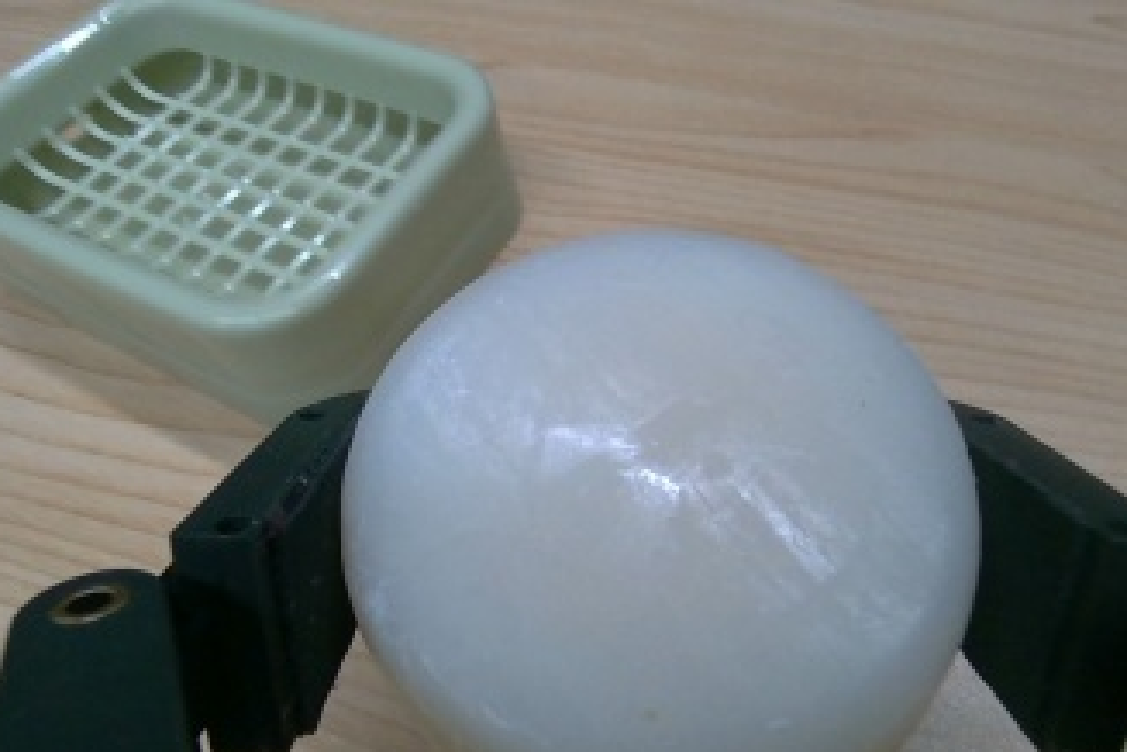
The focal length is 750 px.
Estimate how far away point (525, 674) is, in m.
0.061
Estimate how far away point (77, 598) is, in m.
0.065
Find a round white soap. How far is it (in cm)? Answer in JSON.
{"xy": [660, 491], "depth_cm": 6.4}
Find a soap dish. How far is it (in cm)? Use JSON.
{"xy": [222, 177], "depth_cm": 18.1}
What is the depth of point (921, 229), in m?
0.171
